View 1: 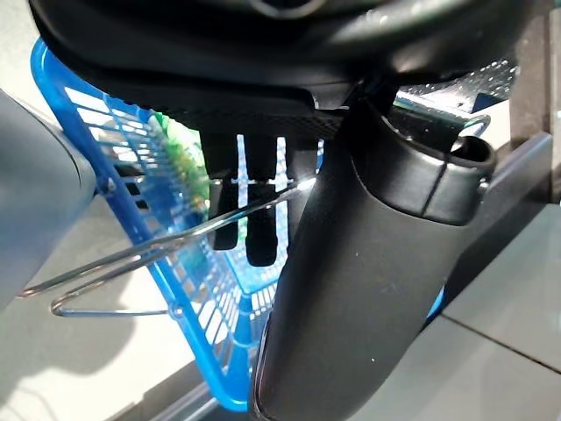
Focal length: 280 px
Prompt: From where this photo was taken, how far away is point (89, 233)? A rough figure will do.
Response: 0.53 m

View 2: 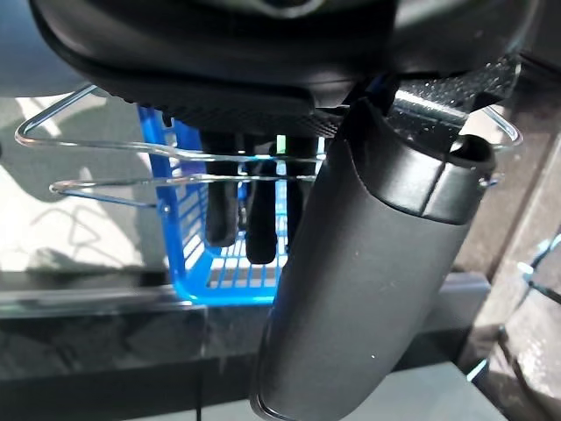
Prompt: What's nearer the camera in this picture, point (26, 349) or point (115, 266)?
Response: point (26, 349)

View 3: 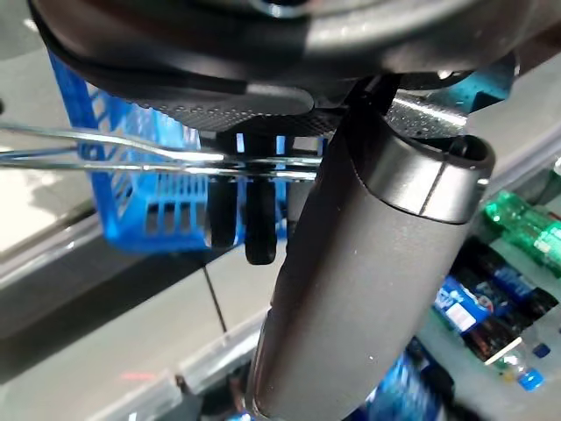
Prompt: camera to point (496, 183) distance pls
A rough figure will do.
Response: 0.52 m

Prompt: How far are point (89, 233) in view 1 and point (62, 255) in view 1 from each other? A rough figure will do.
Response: 0.06 m

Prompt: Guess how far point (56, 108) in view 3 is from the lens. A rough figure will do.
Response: 0.60 m

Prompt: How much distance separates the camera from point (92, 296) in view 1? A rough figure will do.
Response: 0.54 m

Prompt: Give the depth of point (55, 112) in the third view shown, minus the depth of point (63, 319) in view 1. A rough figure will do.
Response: 0.08 m

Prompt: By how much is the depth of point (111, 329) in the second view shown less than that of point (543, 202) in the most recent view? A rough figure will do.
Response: 0.15 m

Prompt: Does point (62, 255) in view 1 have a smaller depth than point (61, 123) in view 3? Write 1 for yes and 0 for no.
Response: 1

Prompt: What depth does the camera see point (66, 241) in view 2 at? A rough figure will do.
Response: 0.59 m

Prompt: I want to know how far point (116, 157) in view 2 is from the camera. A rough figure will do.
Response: 0.57 m

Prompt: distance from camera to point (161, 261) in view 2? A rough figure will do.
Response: 0.66 m

